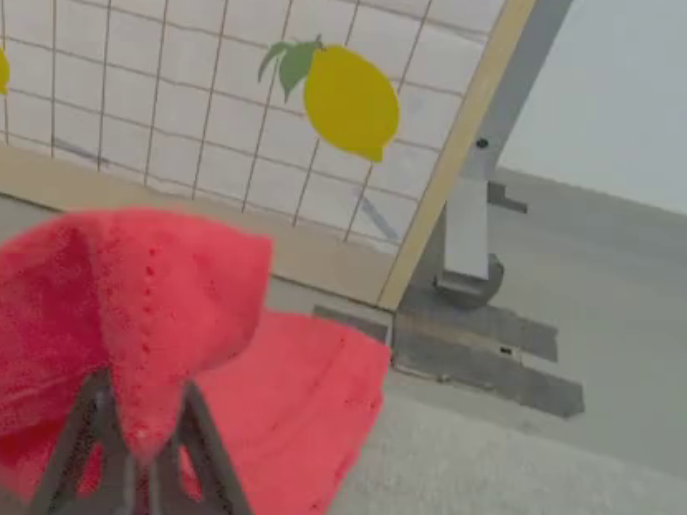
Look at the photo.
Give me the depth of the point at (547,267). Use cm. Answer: Approx. 95.2 cm.
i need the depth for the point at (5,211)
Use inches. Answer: Approx. 32.1 in.
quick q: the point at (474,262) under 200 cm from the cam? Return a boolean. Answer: True
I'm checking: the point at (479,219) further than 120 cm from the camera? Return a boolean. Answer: False
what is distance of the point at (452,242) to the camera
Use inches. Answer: Approx. 32.3 in.
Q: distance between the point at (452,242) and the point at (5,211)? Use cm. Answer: Approx. 44.6 cm.
